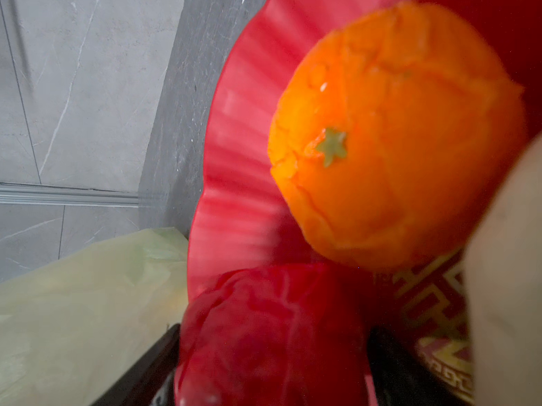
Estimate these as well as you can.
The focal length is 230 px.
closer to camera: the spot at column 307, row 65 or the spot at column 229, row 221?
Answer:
The spot at column 307, row 65.
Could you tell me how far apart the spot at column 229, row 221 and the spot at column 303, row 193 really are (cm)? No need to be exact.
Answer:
8 cm.
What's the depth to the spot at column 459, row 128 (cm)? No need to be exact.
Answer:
4 cm.
